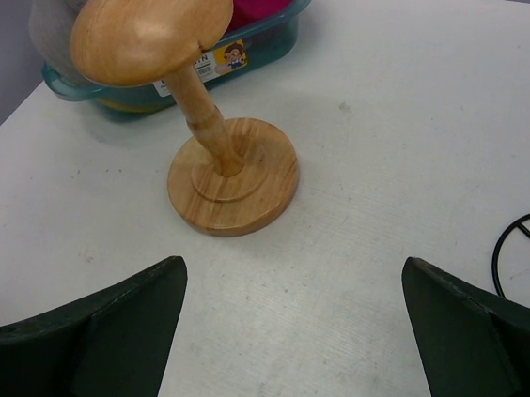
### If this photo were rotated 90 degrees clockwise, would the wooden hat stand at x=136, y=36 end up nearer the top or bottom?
top

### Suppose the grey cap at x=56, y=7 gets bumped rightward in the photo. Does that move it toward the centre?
yes

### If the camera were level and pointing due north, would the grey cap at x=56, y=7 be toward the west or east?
west

